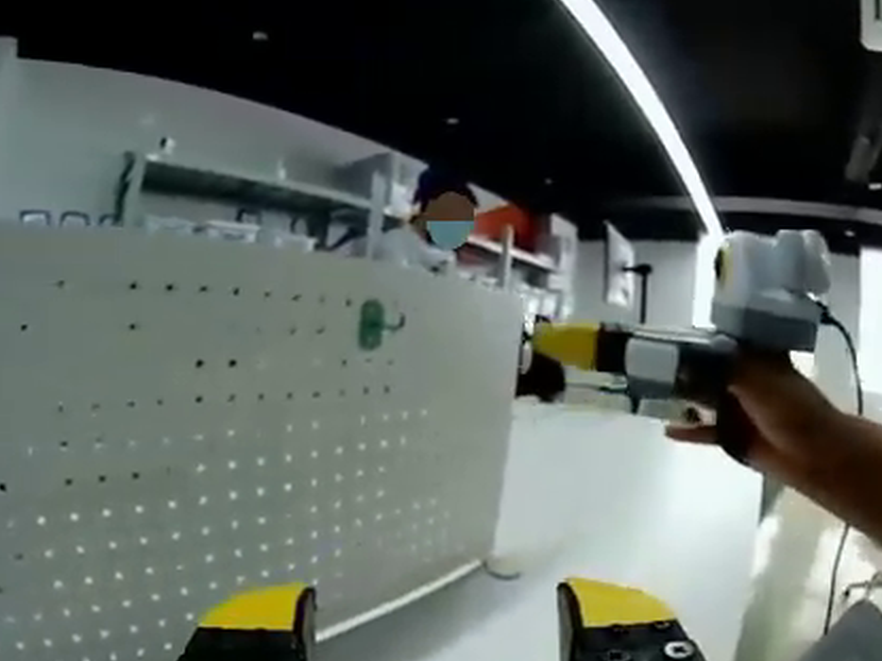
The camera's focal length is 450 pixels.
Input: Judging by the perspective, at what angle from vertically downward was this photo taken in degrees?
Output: 89°
